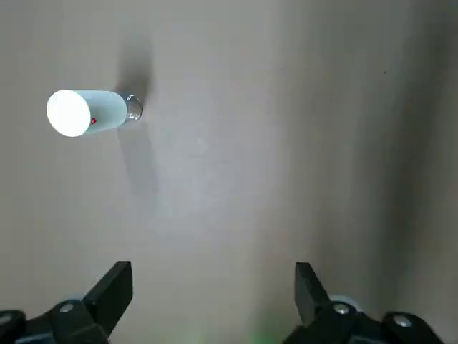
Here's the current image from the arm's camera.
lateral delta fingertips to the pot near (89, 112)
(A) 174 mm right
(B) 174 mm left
B
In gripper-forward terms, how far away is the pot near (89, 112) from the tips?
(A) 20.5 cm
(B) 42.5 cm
A
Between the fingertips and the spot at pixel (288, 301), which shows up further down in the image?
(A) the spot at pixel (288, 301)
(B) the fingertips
A
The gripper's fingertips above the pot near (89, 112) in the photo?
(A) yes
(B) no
B
